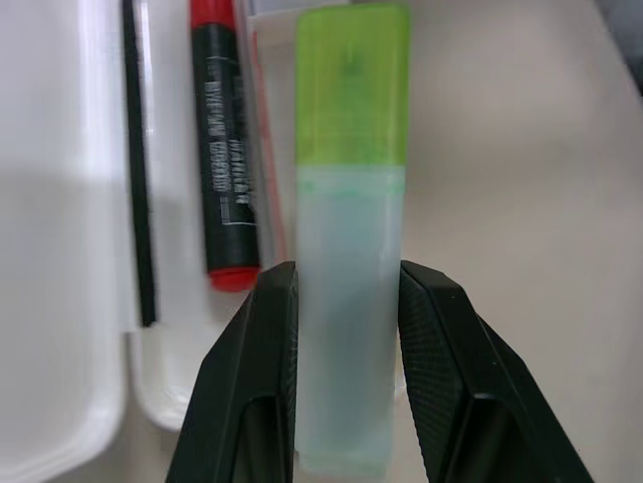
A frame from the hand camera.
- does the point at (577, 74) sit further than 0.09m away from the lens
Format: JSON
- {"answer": true}
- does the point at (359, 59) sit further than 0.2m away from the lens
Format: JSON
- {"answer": false}
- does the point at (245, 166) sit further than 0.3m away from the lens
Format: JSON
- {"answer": false}
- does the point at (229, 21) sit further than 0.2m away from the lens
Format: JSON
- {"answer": false}
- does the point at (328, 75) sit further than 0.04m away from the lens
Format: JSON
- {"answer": true}
